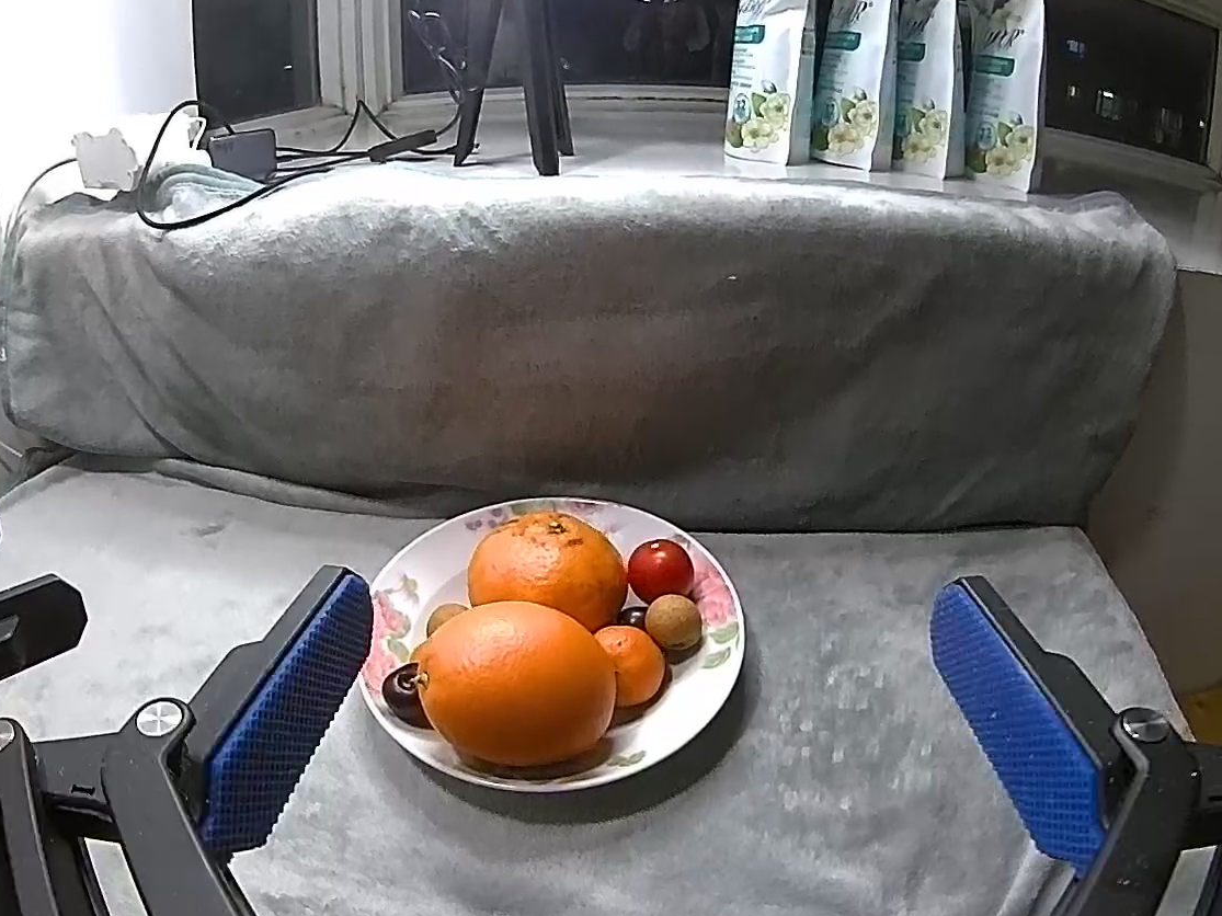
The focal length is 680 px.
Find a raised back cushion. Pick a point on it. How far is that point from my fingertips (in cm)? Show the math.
Where the fingertips would meet: at (653, 570), depth ≈ 12.9 cm
Raised back cushion: at (586, 328), depth ≈ 33.6 cm
Ahead = object depth − fingertip depth = 33.6 − 12.9 = 20.7 cm
Right of the fingertips ≈ -3.2 cm
Down from the fingertips ≈ -6.5 cm
Straight-line distance = √(ahead² + right² + down²) = √(20.7² + (-3.2)² + (-6.5)²) = 21.9 cm
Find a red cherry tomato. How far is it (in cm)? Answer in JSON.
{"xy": [660, 570], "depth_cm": 30.3}
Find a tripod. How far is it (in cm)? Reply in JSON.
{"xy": [537, 35], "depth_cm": 38.5}
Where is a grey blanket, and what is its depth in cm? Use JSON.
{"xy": [755, 901], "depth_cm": 19.2}
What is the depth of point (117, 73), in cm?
46.1
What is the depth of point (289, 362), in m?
0.35
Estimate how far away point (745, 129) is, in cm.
47.4
